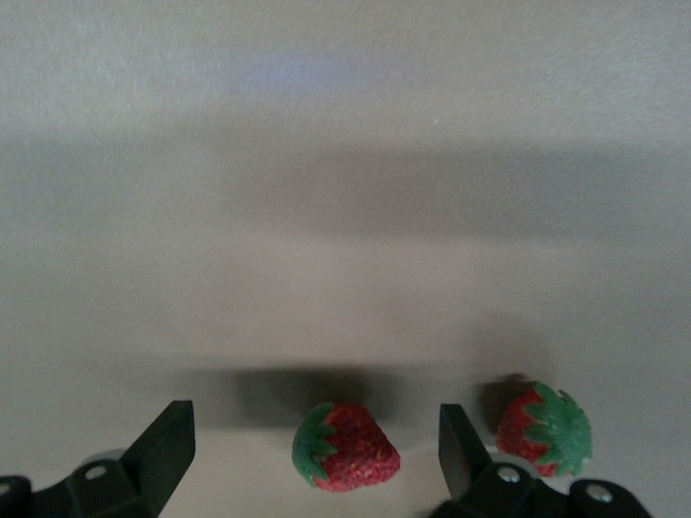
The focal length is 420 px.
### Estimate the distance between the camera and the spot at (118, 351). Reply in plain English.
16.0 centimetres, roughly.

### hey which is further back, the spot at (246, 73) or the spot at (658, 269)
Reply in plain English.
The spot at (658, 269) is deeper.

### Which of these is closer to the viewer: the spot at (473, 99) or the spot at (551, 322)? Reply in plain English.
The spot at (473, 99) is in front.

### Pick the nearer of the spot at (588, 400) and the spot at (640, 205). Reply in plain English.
The spot at (640, 205) sits closer.

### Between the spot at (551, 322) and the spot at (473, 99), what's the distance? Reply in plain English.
It comes to 8.7 centimetres.

